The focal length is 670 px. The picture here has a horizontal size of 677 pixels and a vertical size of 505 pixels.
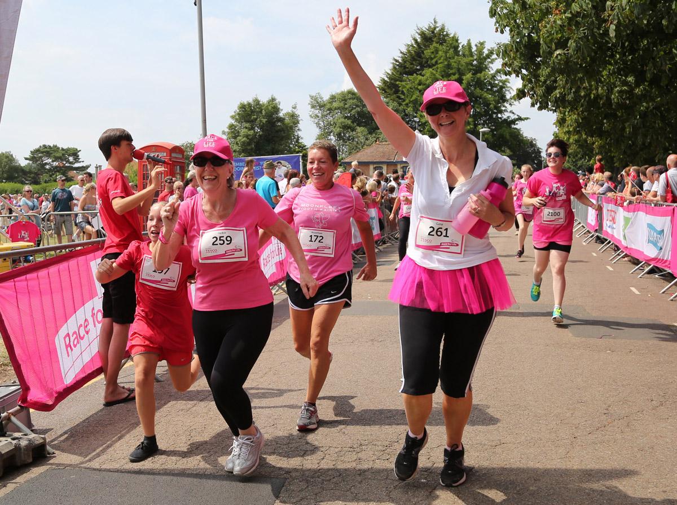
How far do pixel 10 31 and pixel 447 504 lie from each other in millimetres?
3304

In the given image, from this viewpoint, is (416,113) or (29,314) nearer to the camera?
(29,314)

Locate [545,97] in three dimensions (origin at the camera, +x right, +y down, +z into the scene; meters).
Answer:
(5.74, -4.30, 18.64)

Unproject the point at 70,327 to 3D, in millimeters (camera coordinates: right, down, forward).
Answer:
(-2149, 600, 5406)

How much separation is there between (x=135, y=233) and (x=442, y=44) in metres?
74.6

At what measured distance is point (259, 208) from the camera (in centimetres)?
412

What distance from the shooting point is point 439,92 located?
349 cm

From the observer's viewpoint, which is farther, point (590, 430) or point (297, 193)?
point (297, 193)

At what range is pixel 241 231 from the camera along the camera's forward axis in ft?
13.0

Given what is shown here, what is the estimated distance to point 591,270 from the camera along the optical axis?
13617 millimetres

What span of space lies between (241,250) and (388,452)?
158 cm

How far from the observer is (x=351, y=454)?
4227mm

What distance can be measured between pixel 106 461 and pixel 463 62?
6380 cm

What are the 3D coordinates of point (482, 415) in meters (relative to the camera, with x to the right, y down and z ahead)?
(1.04, 1.19, 4.89)

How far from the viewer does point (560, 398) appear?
5262mm

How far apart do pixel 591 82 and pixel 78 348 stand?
1277cm

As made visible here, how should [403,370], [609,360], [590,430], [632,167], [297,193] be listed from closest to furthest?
1. [403,370]
2. [590,430]
3. [297,193]
4. [609,360]
5. [632,167]

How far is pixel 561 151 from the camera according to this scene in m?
8.16

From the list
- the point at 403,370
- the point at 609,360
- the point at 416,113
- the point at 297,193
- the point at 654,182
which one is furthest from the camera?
the point at 416,113

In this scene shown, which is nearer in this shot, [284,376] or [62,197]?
[284,376]

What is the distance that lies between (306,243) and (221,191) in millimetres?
1237

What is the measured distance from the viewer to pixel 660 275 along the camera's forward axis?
12.7m

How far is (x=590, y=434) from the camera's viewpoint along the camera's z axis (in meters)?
4.45
